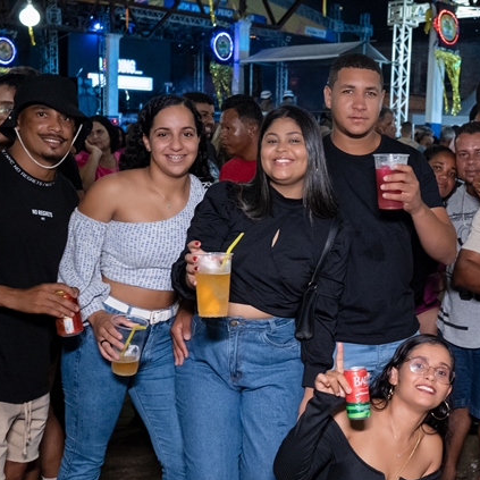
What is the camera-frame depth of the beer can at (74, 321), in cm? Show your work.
Edges: (60, 290), (69, 337)
Actual size parallel to the image plane ≈ 12.9 cm
Size in the image = √((69 − 60)² + (337 − 290)²) = 48 px
Focal length ≈ 840 px
Depth = focal length × actual size / size in the image = 840 × 12.9 / 48 = 225.8 cm
